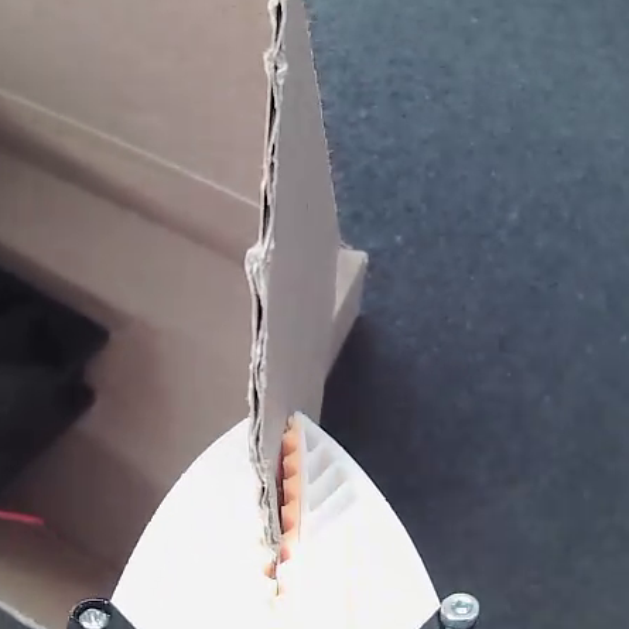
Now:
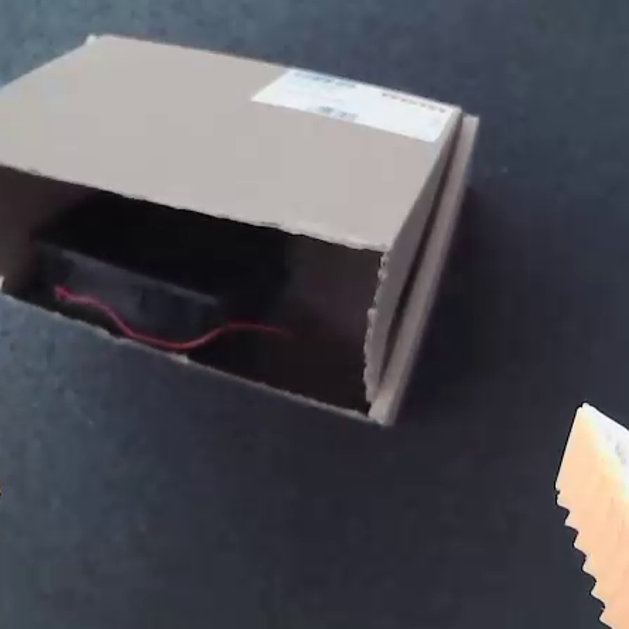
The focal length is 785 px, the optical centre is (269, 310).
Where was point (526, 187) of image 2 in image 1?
[426, 267]
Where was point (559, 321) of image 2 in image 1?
[457, 457]
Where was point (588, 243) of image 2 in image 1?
[509, 350]
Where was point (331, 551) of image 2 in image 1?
out of view
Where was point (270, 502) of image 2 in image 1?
out of view
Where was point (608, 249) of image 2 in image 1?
[536, 358]
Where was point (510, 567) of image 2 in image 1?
out of view
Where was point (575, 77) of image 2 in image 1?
[510, 114]
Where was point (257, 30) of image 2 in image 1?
hidden
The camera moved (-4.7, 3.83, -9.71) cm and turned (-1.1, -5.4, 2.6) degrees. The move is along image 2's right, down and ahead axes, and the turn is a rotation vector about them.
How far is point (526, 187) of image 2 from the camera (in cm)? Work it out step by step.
Match in image 1: (426, 267)
Lens distortion: too large to triangulate
Depth by eye ≈ 37.0 cm
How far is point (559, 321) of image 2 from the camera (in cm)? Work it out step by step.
Match in image 1: (457, 457)
Lens distortion: too large to triangulate
Depth by eye ≈ 35.6 cm
